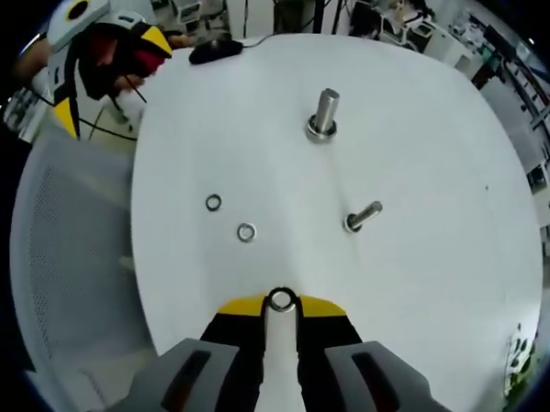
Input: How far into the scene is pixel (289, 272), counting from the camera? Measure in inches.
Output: 6.9
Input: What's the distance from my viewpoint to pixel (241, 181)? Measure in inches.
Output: 8.1
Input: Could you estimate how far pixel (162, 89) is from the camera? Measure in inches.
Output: 10.8
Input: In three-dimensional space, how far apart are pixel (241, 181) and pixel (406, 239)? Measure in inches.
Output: 7.8
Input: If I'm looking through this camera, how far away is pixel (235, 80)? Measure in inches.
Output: 10.5
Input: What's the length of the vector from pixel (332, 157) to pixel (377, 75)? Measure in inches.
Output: 9.8
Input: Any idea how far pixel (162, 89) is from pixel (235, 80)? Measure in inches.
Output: 5.7
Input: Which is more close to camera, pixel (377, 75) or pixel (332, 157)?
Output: pixel (332, 157)
